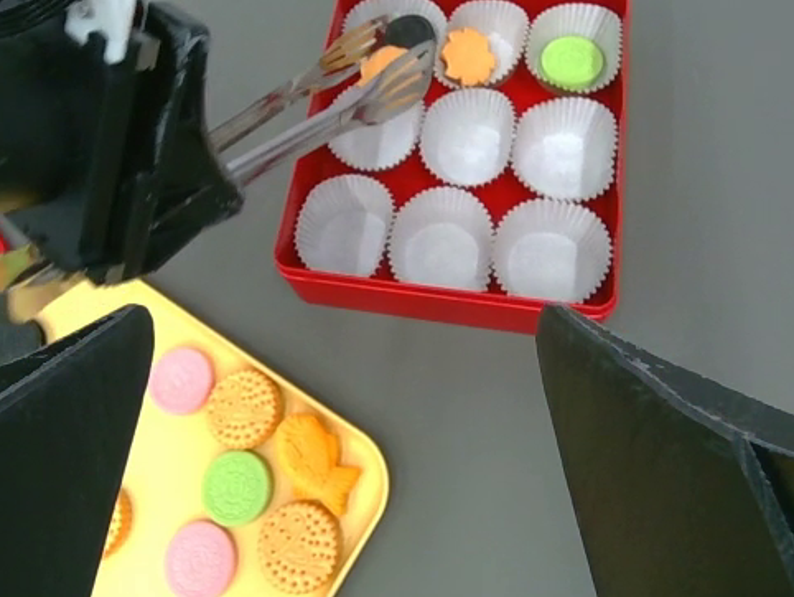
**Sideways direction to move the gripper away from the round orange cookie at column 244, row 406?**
right

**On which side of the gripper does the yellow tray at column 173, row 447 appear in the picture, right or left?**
left

